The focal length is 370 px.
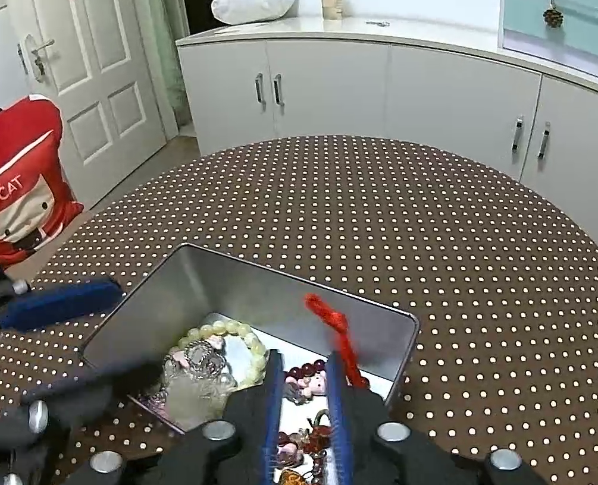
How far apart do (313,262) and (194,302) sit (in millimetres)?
98

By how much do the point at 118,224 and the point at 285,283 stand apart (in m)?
0.250

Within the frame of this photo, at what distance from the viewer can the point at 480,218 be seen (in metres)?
0.308

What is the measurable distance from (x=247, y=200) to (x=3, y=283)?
25.1 cm

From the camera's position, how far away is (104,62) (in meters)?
1.632

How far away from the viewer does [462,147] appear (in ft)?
2.774

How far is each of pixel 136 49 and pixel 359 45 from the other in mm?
1627

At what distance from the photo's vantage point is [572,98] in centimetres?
60.9

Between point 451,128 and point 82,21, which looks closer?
point 451,128

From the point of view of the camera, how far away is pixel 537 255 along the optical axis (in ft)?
0.865

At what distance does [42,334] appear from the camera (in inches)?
9.64

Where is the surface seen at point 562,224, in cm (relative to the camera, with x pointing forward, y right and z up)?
(29.1, 25.5, 2.2)

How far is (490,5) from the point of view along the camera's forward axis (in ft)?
2.991

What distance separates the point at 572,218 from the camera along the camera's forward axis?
0.756 m

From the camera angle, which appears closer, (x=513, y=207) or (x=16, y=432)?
(x=16, y=432)

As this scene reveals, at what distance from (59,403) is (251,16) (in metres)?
1.430

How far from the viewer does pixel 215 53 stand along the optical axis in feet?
3.497

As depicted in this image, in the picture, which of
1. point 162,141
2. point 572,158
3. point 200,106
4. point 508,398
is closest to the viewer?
point 508,398

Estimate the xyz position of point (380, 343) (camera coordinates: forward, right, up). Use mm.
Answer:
(178, 41, -51)

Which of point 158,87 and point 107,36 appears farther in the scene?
point 158,87

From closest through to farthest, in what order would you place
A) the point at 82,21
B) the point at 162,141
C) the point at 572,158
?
the point at 572,158, the point at 82,21, the point at 162,141

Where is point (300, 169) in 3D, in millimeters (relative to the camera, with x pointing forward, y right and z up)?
(394, 1, 79)

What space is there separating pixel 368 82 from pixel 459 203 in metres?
0.674
